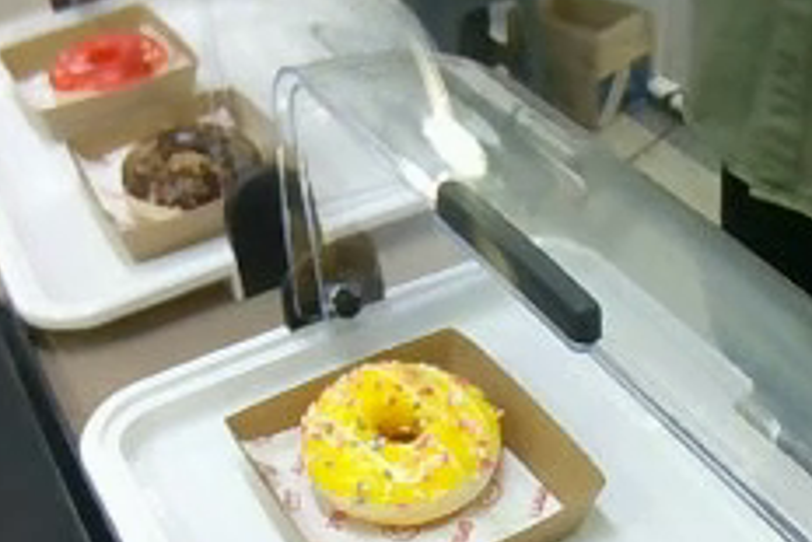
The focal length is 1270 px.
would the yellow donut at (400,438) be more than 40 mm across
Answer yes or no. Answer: Yes
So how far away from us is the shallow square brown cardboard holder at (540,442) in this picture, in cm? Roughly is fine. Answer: 59
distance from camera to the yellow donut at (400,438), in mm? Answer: 594
